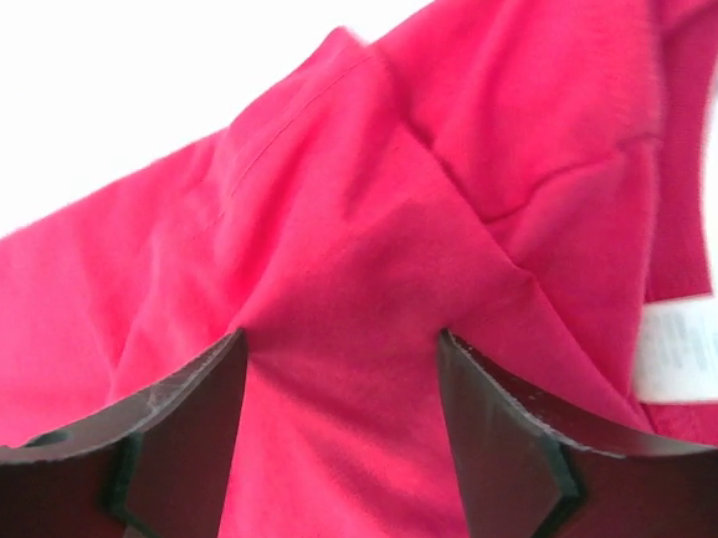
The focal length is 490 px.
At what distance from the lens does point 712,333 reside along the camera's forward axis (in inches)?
5.35

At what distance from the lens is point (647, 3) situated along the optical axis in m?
0.132

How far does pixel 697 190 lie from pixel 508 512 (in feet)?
0.341

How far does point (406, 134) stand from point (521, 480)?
0.329 feet

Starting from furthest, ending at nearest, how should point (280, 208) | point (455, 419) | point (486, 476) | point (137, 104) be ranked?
point (137, 104), point (280, 208), point (455, 419), point (486, 476)

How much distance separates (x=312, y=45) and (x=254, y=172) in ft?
0.153

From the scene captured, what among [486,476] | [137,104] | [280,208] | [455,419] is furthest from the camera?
[137,104]

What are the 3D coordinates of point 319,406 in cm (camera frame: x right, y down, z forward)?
(-1.2, 4.3, 15.1)

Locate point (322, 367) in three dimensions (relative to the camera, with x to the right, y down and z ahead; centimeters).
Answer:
(-1.1, 3.0, 15.0)

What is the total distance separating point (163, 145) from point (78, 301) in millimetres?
69

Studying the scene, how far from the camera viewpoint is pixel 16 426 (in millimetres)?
188

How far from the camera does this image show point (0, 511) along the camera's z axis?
0.158ft

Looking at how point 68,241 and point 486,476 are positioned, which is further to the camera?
point 68,241

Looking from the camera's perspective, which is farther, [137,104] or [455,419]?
[137,104]

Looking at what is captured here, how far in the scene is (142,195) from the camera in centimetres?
17.9

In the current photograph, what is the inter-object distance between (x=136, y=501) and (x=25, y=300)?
16.0 cm

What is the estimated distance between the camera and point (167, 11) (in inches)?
6.82

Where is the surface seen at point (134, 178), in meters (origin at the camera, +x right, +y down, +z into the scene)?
(-0.084, -0.034, 0.180)

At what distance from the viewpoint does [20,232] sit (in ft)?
0.638

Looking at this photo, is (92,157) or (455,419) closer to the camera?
(455,419)

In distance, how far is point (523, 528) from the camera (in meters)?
0.080

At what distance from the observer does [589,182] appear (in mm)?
134

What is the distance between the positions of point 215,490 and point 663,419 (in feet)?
0.410
